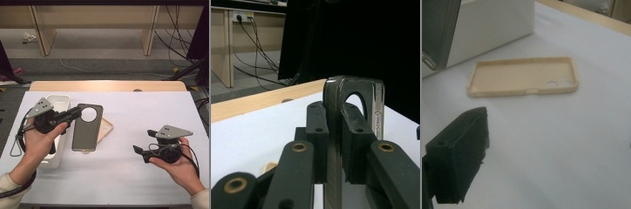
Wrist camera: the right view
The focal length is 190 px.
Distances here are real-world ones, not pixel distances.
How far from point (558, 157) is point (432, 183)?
0.158m

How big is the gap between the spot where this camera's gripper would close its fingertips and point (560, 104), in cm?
15.1

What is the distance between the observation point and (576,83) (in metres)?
0.273

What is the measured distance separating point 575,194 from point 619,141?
8.0 cm

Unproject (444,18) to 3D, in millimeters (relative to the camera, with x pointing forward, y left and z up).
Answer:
(172, 71, 75)

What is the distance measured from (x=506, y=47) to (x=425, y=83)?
15.5 centimetres

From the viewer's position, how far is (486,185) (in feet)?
0.644

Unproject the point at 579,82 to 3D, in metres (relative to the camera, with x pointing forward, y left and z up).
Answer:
(0.285, -0.081, 0.034)

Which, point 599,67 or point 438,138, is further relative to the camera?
point 599,67

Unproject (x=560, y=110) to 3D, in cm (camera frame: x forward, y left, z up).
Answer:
(25.2, -4.6, -0.8)

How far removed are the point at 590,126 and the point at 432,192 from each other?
19.5 centimetres

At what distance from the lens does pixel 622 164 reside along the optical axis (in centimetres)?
19.0

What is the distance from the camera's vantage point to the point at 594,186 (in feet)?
0.592

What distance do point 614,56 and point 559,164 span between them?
22.4cm

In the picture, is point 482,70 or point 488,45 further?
point 488,45

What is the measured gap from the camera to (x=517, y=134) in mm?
234

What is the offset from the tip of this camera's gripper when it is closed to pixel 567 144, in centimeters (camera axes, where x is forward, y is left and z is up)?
(10.4, -2.9, -4.0)

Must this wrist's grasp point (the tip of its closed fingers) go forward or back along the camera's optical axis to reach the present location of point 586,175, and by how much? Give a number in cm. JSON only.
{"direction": "forward", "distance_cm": 7.8}

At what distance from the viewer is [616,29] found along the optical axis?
424mm

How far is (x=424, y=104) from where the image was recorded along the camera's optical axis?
0.946 ft

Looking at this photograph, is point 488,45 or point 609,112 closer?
point 609,112

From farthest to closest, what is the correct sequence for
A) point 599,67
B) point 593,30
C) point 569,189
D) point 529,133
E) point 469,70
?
point 593,30 → point 469,70 → point 599,67 → point 529,133 → point 569,189

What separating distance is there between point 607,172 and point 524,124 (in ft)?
0.362

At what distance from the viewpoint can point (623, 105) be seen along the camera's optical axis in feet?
0.797

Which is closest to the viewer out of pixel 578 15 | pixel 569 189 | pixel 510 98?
pixel 569 189

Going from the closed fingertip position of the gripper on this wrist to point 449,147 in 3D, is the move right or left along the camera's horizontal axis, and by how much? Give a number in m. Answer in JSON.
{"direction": "left", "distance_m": 0.044}

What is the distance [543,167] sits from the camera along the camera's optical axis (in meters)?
0.201
